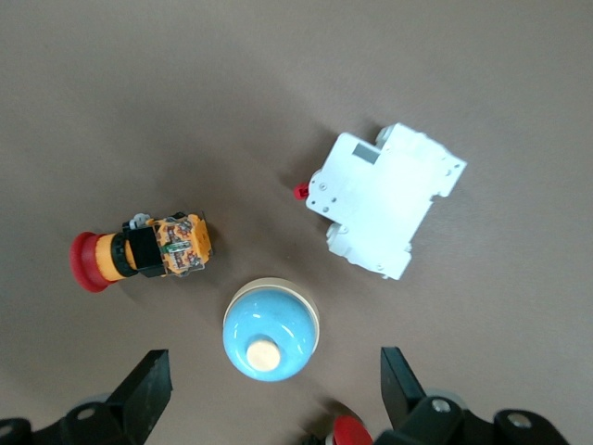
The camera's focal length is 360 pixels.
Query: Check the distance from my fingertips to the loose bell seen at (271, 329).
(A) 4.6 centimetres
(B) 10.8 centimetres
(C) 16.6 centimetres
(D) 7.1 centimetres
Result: A
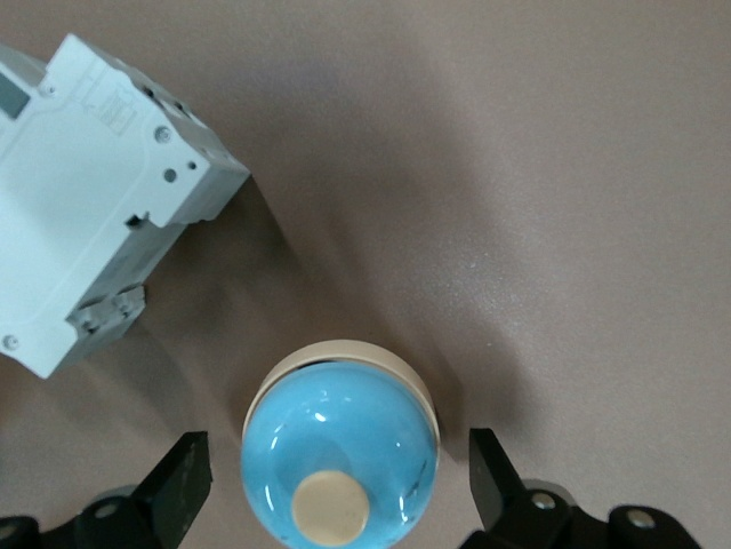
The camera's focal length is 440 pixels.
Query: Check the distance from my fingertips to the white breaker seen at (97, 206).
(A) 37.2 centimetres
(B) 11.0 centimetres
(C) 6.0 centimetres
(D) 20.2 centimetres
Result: B
